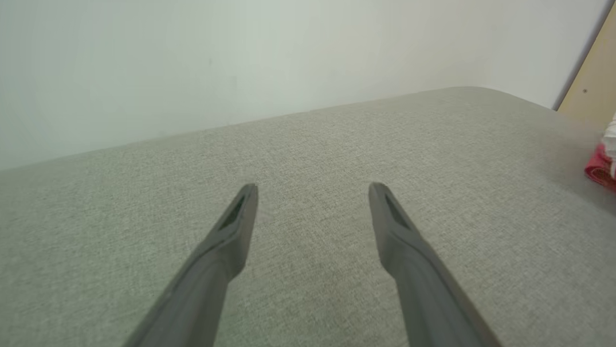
**Could you check which is nearer to the camera, point (297, 338) or point (165, 316)?**
point (165, 316)

**Find the pale wall. Give the pixel, then the depth in mm. (Use 'N/A' if it's out of view.)**
(230, 41), 380 mm

**How far away does point (66, 280) sit from the point where this was shot, in mm? Number only.**
131

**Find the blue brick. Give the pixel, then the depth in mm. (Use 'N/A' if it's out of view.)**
N/A

